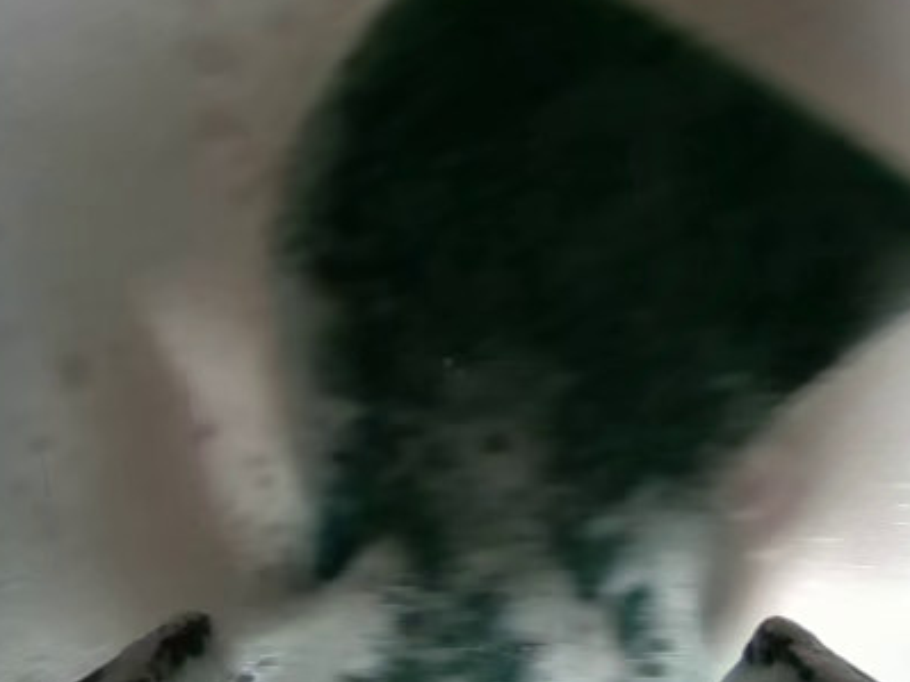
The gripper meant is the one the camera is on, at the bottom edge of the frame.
Which way and how far, horizontally and vertically, to line the fingers up with the green sponge located at (594, 329)? [cm]
Right 1.4 centimeters, then up 4.0 centimeters.
